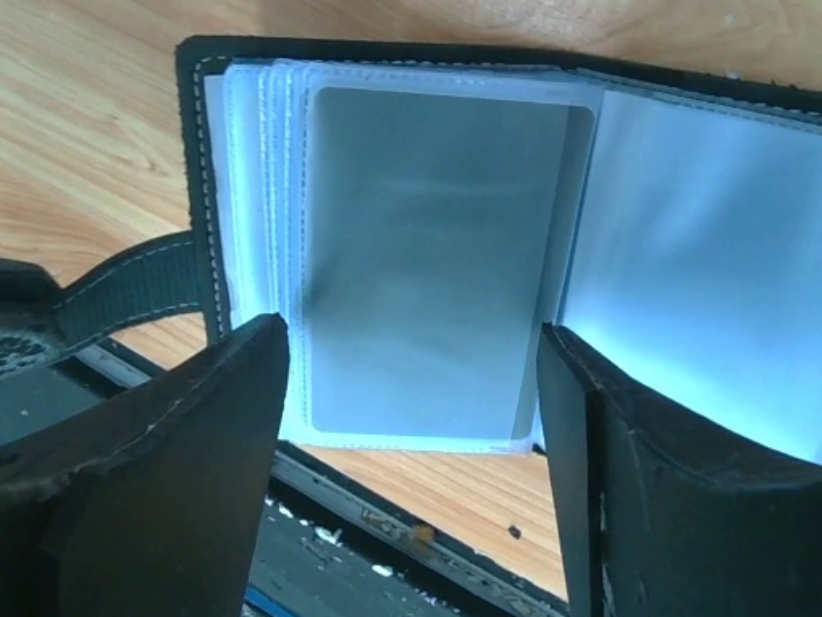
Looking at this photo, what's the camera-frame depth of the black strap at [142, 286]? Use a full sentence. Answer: The distance between the lens and the black strap at [142, 286] is 148 mm.
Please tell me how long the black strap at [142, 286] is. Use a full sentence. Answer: The longest measurement of the black strap at [142, 286] is around 29 mm.
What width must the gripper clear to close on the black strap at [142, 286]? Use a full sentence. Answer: The width across the black strap at [142, 286] works out to 16 mm.
